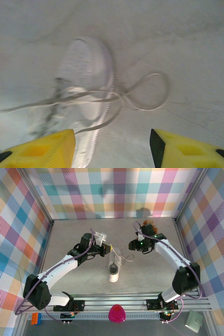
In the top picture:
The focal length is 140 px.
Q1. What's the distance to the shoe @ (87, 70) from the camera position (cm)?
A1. ~22.5 cm

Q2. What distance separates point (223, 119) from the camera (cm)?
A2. ~19.2 cm

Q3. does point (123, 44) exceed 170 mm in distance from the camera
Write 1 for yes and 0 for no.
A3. 1

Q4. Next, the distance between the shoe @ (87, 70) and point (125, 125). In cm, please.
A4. ~12.3 cm

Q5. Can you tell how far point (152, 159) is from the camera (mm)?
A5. ~238 mm

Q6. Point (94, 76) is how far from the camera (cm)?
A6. ~23.1 cm

